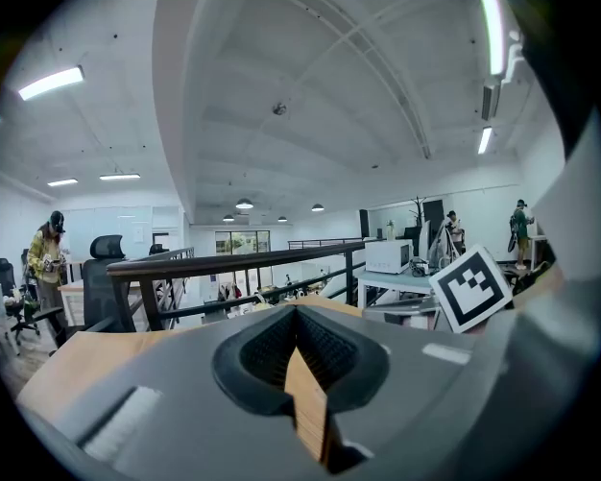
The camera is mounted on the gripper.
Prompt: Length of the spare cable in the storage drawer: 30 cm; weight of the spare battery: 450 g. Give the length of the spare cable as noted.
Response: 30 cm

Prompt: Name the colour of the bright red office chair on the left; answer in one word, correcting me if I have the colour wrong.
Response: Black

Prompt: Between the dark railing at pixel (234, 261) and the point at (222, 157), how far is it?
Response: 452 cm.

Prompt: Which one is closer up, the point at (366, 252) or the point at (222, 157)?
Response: The point at (366, 252).

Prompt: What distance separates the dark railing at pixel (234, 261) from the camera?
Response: 69 cm.

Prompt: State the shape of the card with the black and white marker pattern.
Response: The card is square.

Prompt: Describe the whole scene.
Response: A wide fisheye view shows a bright indoor workspace with white walls, a high white ceiling and several lights. Black gripper fingers are in the foreground, with a railing, desks and office chairs beyond them. A few people are standing or working on the left and right sides of the room.

